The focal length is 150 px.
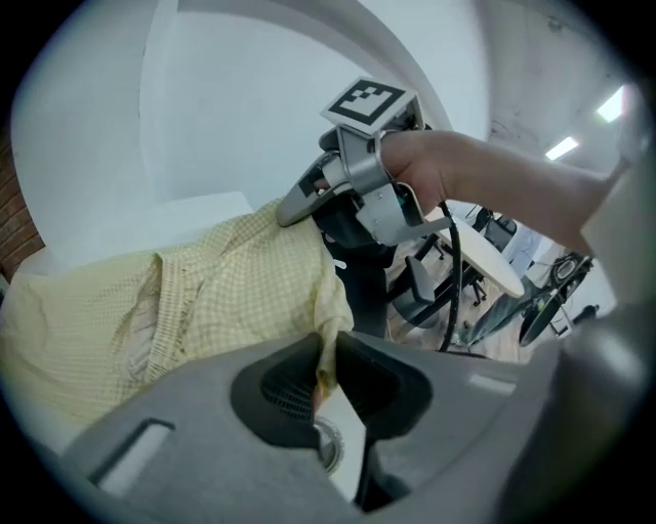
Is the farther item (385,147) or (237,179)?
(237,179)

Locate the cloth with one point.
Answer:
(245, 297)

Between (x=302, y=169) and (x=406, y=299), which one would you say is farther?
(x=406, y=299)

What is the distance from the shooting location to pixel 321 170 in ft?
0.441

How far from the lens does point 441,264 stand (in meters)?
1.998

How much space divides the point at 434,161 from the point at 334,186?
8.9cm

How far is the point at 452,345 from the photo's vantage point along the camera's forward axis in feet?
3.442

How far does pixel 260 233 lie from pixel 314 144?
0.665m

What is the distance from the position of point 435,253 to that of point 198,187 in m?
2.831

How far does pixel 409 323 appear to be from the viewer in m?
1.145

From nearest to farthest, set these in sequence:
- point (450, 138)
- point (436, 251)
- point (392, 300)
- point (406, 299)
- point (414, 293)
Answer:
point (450, 138) → point (414, 293) → point (392, 300) → point (406, 299) → point (436, 251)

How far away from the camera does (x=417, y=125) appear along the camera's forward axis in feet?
0.350

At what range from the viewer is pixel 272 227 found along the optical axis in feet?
0.570

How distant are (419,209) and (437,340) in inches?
58.69

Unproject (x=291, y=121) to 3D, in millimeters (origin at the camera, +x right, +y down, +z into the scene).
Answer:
(-138, -543, 484)

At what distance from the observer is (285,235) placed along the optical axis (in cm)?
16.8

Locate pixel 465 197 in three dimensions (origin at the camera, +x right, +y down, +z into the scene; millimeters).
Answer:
(120, -53, 102)

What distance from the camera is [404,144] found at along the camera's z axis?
4.07 inches
